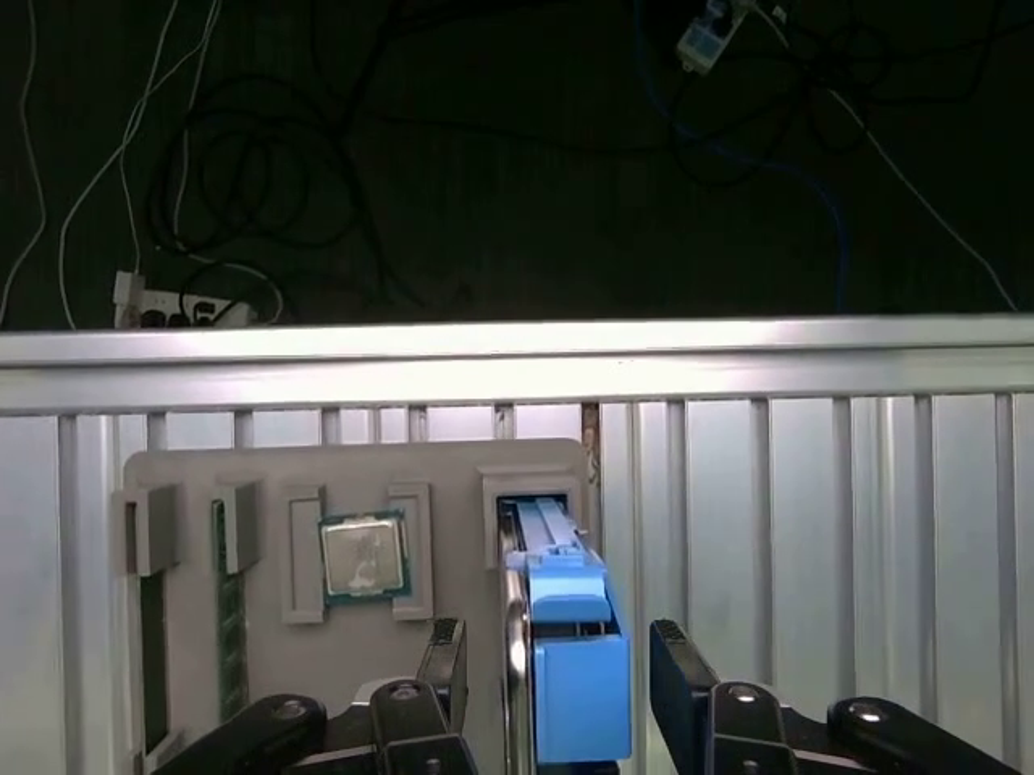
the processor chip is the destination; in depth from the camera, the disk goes farther
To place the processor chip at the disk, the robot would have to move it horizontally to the right in the image.
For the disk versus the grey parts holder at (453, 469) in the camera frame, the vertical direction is down.
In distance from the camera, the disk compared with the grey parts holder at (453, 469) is closer.
